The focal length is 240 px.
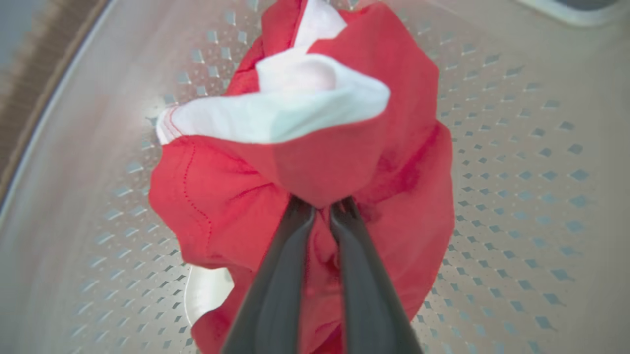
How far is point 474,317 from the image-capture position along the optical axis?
0.524 feet

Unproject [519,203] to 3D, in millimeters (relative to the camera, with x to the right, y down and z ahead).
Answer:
(133, 22, 154)

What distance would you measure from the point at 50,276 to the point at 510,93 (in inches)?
9.17

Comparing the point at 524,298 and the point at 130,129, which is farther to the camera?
the point at 524,298

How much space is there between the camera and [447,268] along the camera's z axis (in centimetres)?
19.8

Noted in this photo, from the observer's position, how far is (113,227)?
0.11 metres

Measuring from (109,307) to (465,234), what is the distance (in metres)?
0.24

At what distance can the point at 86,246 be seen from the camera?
100mm

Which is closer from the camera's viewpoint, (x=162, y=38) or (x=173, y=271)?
(x=162, y=38)

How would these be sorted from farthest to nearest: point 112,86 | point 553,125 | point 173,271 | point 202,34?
point 173,271, point 553,125, point 202,34, point 112,86

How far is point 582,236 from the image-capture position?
0.11 m

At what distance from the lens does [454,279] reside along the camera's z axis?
188 millimetres

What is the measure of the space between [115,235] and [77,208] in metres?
0.03

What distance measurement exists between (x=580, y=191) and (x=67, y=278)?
9.73 inches

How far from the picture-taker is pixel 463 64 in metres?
0.13

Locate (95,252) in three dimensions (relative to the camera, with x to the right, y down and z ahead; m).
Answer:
(-0.100, 0.038, 0.105)

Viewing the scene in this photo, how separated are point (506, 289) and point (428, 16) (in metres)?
0.17

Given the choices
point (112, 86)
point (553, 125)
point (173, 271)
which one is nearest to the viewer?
point (112, 86)

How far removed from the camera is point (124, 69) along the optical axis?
8.5 cm

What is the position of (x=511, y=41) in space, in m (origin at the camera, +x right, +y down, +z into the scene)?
(0.090, -0.059, 0.106)

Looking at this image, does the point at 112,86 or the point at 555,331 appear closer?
the point at 112,86

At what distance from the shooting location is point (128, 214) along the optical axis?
11.5 cm
